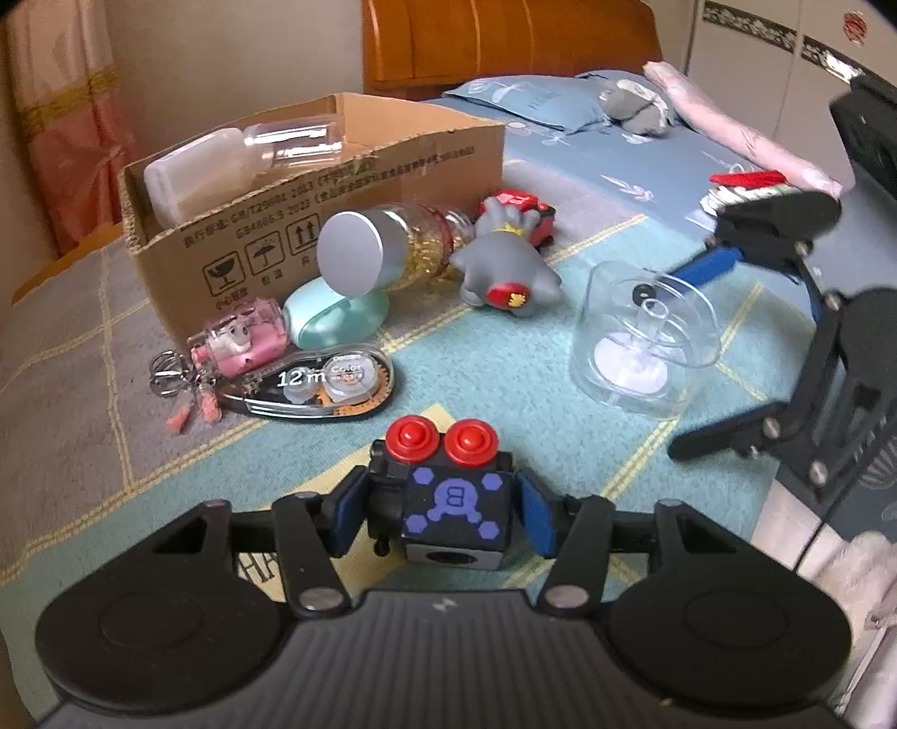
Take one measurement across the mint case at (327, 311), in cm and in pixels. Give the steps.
Actual size: about 5.5 cm
Edge pixels: (285, 319), (388, 301)
Size in the image = sqrt((388 - 285)^2 + (319 - 301)^2) = 105 px
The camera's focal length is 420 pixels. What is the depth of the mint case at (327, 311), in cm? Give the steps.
Depth = focal length * actual size / size in the image = 420 * 5.5 / 105 = 22.0 cm
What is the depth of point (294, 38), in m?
0.841
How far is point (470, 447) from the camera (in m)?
0.139
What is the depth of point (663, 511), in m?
0.090
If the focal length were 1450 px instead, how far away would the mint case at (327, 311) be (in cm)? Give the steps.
Depth = focal length * actual size / size in the image = 1450 * 5.5 / 105 = 76.0 cm
